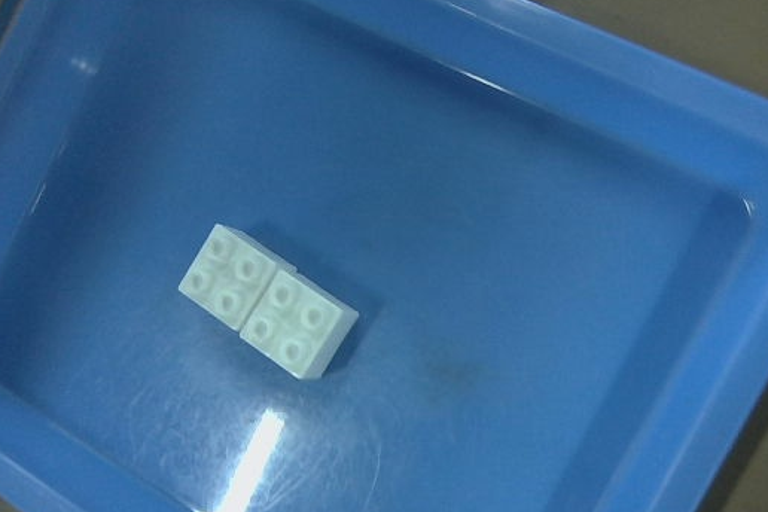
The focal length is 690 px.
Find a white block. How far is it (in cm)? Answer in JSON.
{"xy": [298, 325], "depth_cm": 27.1}
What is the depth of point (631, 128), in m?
0.256
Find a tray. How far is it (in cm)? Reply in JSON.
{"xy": [579, 237], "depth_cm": 27.0}
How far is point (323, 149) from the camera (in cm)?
29.5
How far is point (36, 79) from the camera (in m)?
0.304
